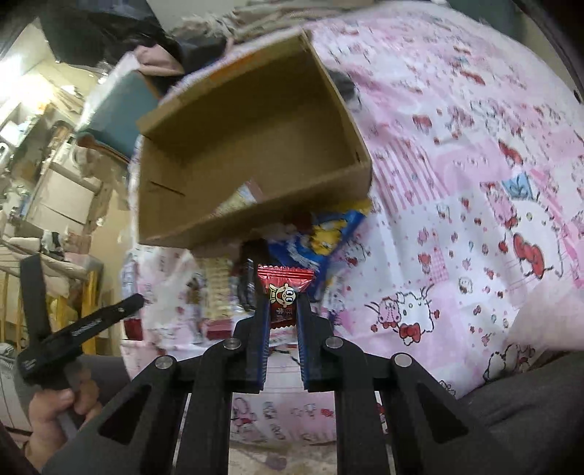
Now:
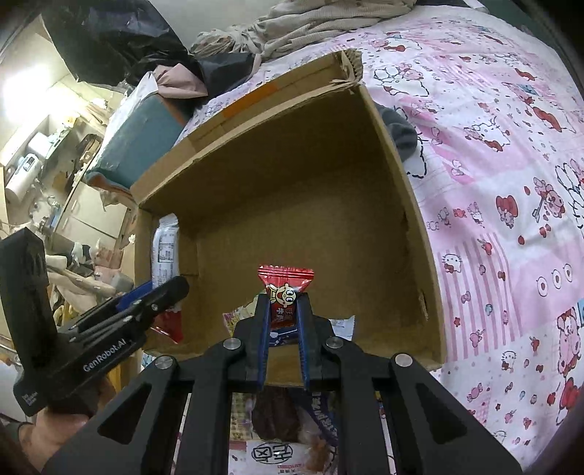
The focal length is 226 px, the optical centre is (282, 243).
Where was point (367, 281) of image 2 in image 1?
[319, 168]
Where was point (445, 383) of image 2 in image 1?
[393, 231]
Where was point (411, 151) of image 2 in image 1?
[351, 96]
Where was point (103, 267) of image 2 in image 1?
[73, 253]
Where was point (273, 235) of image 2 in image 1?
[249, 150]
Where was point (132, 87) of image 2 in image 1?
[111, 66]
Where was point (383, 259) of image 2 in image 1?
[330, 154]
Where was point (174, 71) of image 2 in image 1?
[153, 51]
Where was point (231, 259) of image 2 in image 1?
[214, 174]
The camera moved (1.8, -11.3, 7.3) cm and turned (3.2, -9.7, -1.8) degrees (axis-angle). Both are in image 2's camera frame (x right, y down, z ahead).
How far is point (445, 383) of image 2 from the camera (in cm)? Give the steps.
In image 1: (393, 231)
Lens distortion: too large to triangulate
Depth by eye ≈ 12.3 cm
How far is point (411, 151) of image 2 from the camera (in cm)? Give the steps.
In image 1: (351, 96)
Lens distortion: too large to triangulate
Depth by eye ≈ 21.4 cm
